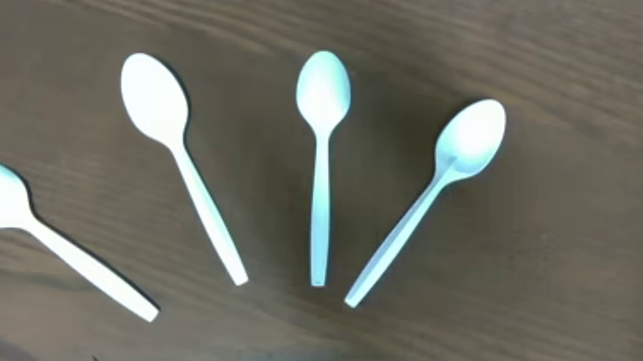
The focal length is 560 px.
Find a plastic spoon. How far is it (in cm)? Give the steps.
Pixel: (325, 82)
Edge pixels: (323, 52), (323, 284)
Size in the image = 284 - 52 = 232 px
Actual size ≈ 16.3 cm
Depth = focal length · actual size / size in the image = 560 · 16.3 / 232 = 39.3 cm
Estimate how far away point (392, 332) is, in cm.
34.5
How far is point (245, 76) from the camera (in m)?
0.387
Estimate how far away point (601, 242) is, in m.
0.371
